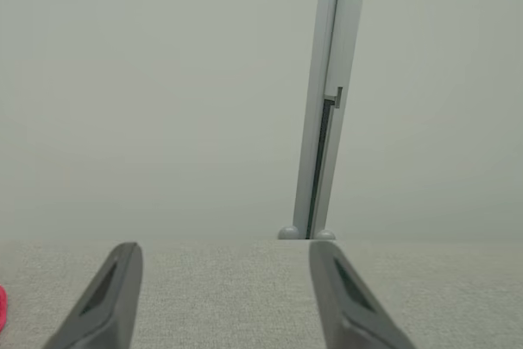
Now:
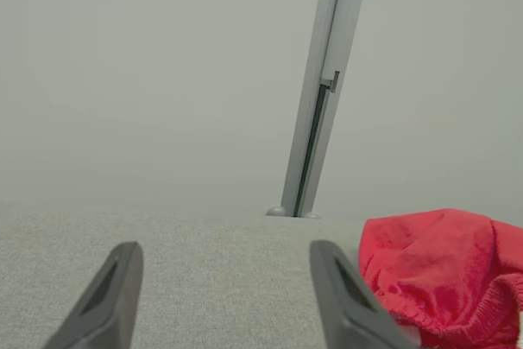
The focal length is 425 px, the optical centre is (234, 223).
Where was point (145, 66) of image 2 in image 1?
[148, 97]
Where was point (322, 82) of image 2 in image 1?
[326, 98]
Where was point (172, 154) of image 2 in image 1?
[180, 181]
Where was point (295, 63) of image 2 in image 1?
[297, 83]
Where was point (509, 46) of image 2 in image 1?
[515, 50]
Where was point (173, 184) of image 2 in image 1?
[183, 211]
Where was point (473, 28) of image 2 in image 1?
[476, 35]
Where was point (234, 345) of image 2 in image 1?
out of view
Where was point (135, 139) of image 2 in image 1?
[143, 169]
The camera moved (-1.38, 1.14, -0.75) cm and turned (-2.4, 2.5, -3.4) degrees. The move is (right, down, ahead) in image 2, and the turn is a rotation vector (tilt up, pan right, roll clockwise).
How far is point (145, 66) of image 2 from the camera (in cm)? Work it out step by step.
Match in image 1: (148, 97)
Lens distortion: small
With the camera's turn undone = (148, 97) rotated by (2.4, -2.5, 3.4) degrees = (136, 70)
Shift in x = 136 - 145 = -9 px, too small to triangulate
Depth ≈ 70.4 cm
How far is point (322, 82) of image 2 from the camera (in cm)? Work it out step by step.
Match in image 1: (326, 98)
Lens distortion: small
With the camera's turn undone = (326, 98) rotated by (2.4, -2.5, 3.4) degrees = (316, 85)
Shift in x = 316 - 322 = -6 px, too small to triangulate
Depth ≈ 73.6 cm
